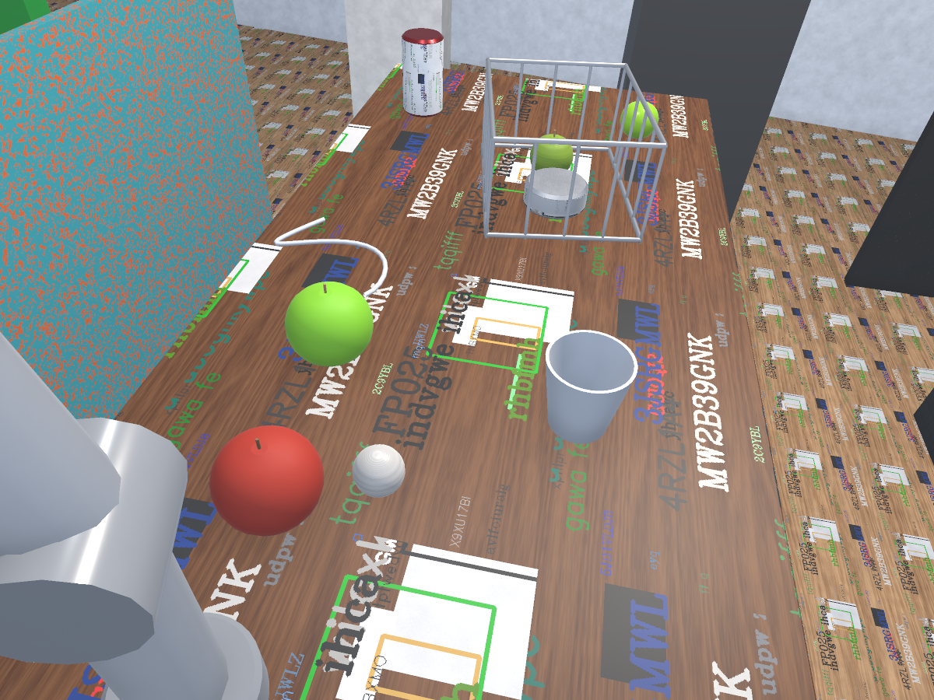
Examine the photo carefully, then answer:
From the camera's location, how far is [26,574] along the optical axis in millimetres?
236

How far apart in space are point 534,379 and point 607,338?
0.318 feet

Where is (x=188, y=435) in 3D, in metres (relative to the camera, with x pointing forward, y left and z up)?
(0.580, 0.246, -0.076)

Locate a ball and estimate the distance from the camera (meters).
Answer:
(378,470), 0.514 meters

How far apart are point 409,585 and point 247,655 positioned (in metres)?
0.122

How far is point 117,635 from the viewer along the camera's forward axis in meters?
0.269

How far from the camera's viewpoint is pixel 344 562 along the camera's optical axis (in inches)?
19.58

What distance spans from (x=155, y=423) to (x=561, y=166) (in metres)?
0.625

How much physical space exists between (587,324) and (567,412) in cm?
17.9

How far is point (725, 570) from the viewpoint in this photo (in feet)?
1.660

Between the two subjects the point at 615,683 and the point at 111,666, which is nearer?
the point at 111,666

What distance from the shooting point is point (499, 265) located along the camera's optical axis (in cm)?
79.0

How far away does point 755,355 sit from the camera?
2014mm

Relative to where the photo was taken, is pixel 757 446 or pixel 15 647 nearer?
pixel 15 647

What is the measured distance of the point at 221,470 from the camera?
473 millimetres

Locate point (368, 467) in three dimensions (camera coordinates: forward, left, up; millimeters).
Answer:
(515, 77, -92)

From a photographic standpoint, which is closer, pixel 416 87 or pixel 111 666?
pixel 111 666

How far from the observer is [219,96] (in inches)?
50.06
